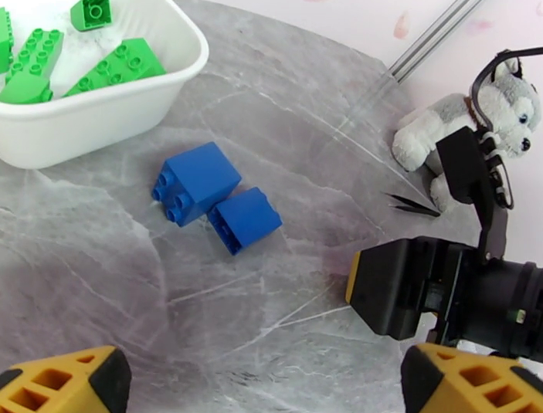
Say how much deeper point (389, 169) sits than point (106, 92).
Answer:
9.5 in
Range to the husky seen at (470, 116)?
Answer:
13.1 in
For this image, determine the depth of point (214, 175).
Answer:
7.4 in
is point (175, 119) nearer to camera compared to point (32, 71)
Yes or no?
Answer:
no
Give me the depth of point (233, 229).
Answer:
7.7 in
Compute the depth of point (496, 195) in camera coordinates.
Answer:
6.6 in
